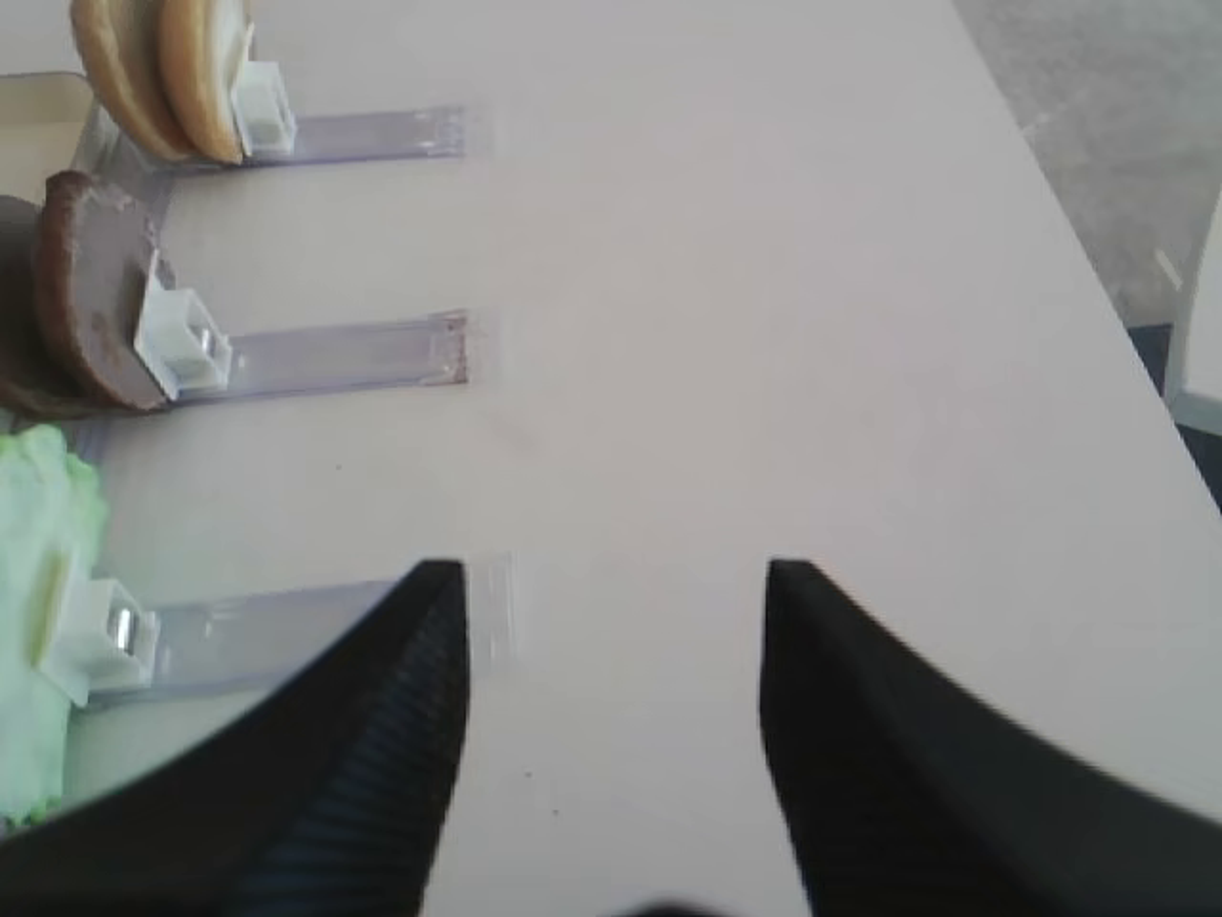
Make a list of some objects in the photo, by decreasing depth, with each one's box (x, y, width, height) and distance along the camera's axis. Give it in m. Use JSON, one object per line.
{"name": "clear plastic strip", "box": [73, 105, 395, 120], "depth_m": 0.495}
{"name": "white plastic block", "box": [231, 25, 67, 132], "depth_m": 0.463}
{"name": "bread slice", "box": [158, 0, 92, 164], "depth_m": 0.413}
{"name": "clear plastic strip", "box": [178, 313, 290, 92], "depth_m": 0.412}
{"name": "bread slice", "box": [71, 0, 126, 162], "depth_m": 0.398}
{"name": "clear plastic strip", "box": [61, 416, 50, 52], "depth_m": 0.387}
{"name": "white plastic block", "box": [134, 252, 99, 149], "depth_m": 0.373}
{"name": "bread slice", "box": [32, 172, 136, 241], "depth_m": 0.338}
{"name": "clear plastic strip", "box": [466, 554, 55, 124], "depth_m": 0.337}
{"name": "clear plastic strip", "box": [88, 583, 305, 128], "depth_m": 0.336}
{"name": "white plastic block", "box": [38, 558, 122, 149], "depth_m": 0.298}

